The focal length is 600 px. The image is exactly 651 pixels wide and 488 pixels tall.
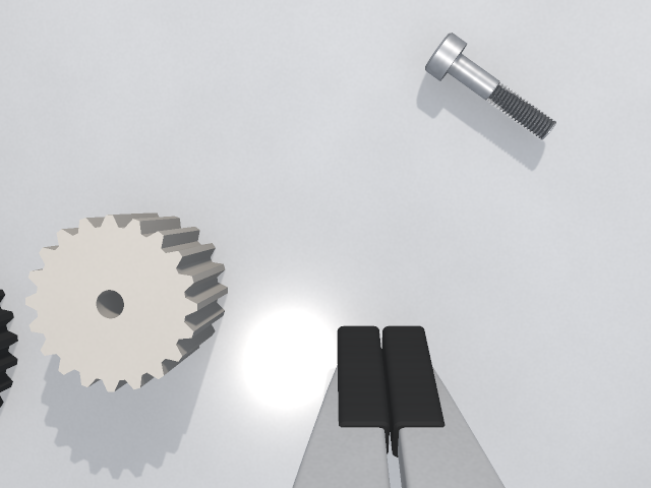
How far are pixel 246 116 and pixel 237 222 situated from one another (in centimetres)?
2.5

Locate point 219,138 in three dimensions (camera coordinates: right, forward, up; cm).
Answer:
(-2.5, 14.1, 2.5)

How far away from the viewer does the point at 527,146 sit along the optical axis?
13.5cm

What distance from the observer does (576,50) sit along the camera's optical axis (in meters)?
0.132

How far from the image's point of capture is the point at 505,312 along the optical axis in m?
0.138

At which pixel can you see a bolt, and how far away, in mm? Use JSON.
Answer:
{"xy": [485, 84], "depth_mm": 128}

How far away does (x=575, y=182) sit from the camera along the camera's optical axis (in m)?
0.134

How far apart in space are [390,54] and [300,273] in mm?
54

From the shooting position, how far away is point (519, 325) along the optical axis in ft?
0.451

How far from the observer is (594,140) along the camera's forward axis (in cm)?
13.3

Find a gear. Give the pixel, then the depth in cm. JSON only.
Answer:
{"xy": [144, 289], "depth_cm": 12.1}

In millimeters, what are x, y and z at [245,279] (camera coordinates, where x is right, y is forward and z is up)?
(-19, 143, -8)

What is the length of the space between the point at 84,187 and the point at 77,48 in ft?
0.108

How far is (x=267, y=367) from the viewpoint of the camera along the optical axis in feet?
0.473

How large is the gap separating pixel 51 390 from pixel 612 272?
0.136m

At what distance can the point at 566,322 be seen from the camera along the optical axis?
0.448 feet
